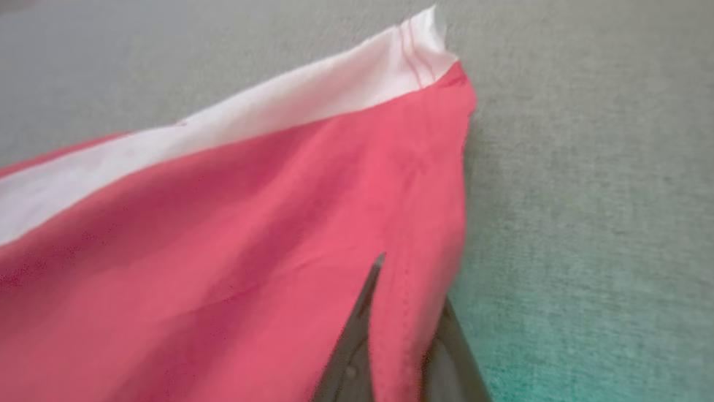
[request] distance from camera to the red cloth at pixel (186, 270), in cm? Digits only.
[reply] 12.6
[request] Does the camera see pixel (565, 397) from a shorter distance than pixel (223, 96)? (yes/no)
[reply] Yes.
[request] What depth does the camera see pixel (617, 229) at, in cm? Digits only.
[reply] 10.4
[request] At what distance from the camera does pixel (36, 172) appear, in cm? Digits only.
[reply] 16.7
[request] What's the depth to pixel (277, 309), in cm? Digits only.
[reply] 11.3
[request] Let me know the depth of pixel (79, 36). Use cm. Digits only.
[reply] 27.1
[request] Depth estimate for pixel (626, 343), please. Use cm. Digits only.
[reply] 8.8
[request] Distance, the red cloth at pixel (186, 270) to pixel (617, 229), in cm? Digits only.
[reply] 14.2
